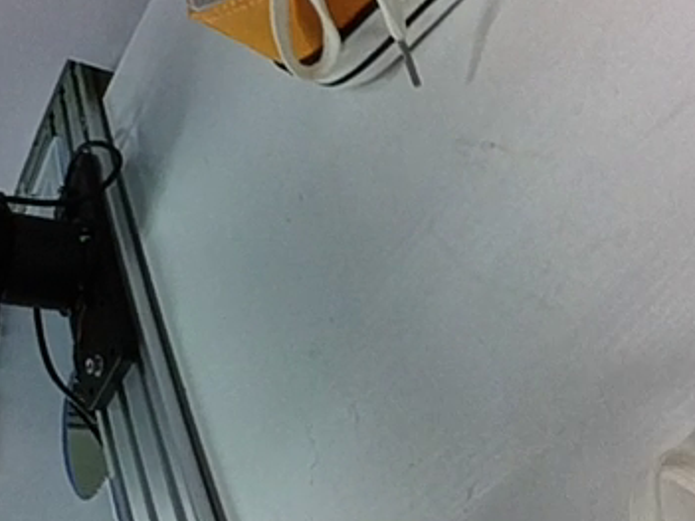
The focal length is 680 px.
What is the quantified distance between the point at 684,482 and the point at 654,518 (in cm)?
1.3

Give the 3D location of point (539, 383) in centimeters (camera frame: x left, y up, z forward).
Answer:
(-5.8, -3.6, 19.9)

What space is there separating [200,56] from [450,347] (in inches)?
10.63

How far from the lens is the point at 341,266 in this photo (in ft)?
0.908

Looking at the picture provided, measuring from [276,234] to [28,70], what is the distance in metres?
0.353

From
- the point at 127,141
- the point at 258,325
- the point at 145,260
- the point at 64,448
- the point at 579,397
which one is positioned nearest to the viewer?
the point at 579,397

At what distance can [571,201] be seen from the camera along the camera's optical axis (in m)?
0.200

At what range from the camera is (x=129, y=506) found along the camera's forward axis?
372 mm

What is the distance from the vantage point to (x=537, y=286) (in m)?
0.206

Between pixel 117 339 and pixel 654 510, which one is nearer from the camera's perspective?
pixel 654 510

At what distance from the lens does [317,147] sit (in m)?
0.301

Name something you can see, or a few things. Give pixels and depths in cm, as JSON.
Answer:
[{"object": "table", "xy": [496, 278], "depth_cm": 21.8}]

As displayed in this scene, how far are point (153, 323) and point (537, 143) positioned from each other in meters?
0.264

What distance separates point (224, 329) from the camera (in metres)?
0.337

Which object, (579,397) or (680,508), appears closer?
(680,508)

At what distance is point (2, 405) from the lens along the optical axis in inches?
24.35

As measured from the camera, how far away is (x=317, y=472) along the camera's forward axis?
268mm

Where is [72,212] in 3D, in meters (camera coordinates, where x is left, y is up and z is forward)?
(0.202, 0.037, 0.474)
